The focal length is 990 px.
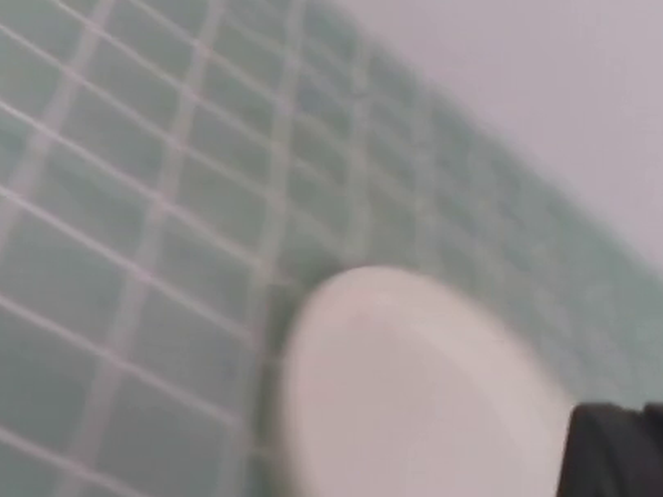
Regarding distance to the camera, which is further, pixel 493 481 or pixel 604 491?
pixel 493 481

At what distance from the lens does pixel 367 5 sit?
2.438 feet

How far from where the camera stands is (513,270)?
0.65 metres

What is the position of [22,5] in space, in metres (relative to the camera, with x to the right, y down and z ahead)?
(-0.157, -0.123, 0.497)

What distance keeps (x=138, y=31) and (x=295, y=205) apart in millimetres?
133

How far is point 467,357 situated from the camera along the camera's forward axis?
527mm

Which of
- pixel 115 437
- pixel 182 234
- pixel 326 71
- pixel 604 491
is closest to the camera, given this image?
pixel 604 491

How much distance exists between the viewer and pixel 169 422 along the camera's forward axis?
1.246ft

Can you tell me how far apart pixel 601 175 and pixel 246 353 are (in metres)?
0.43

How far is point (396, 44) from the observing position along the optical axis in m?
0.75

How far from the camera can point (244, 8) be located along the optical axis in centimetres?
65.8

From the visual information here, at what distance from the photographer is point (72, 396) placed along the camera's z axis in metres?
0.36

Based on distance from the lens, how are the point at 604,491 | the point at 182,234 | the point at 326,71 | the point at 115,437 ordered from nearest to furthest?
the point at 604,491, the point at 115,437, the point at 182,234, the point at 326,71

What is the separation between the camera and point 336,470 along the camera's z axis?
1.371ft

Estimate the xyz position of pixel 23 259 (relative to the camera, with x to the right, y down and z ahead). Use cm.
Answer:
(-12.0, 0.4, 38.3)

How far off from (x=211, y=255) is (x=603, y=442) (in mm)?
369

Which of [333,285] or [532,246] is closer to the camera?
[333,285]

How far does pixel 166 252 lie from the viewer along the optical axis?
1.450 feet

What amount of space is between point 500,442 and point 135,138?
23.3cm

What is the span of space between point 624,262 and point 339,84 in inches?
10.36

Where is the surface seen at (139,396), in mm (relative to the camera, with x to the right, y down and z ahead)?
(-73, 57, 378)

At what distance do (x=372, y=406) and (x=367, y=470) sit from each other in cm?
4.2

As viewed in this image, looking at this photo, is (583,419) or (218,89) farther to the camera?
(218,89)
